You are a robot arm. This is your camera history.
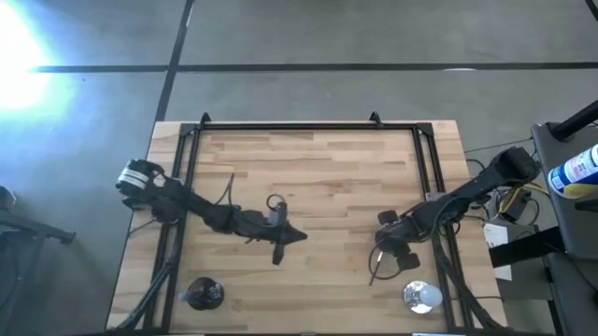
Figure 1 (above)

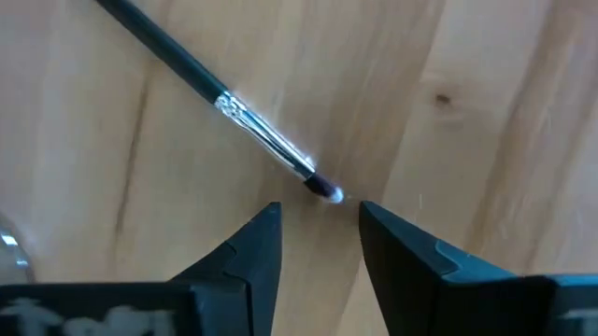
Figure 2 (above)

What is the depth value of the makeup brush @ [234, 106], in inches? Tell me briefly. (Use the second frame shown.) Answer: It's 4.6 in away.
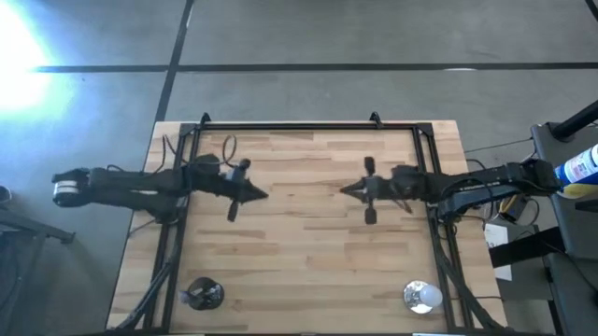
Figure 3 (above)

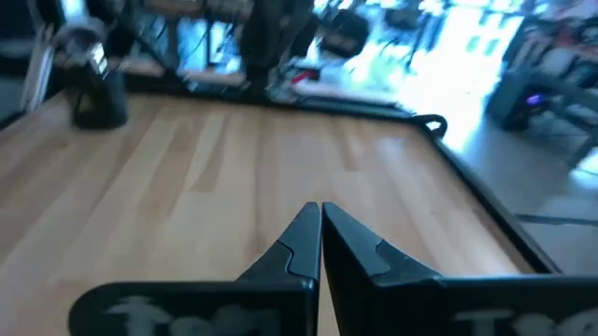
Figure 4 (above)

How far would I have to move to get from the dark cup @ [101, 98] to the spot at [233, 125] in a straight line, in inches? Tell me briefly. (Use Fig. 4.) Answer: It's about 8.3 in.
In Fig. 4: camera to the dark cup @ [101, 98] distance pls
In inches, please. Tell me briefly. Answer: Estimated at 18.2 in.
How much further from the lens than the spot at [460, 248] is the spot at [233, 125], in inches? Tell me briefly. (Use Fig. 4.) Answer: Looks like 6.7 in.
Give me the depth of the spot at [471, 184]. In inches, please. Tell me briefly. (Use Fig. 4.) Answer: It's 20.1 in away.
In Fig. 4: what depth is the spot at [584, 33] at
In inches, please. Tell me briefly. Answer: 113.1 in.
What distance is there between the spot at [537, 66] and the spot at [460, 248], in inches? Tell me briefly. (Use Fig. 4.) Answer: I get 152.7 in.
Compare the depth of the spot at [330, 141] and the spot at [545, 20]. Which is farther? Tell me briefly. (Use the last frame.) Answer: That would be the spot at [545, 20].
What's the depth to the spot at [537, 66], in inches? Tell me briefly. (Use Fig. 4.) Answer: That's 127.4 in.
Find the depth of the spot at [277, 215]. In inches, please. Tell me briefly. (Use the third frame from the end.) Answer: 3.7 in or so.
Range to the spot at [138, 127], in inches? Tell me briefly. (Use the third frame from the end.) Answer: The spot at [138, 127] sits about 4.8 in away.
